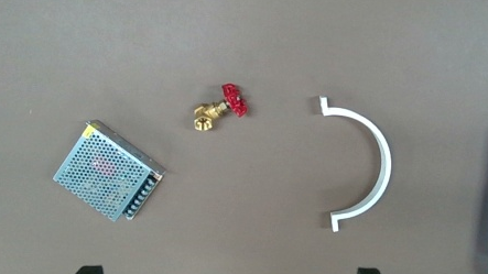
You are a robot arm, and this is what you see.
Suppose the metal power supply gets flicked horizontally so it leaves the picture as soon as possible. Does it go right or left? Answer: Left.
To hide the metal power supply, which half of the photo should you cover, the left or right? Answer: Left.
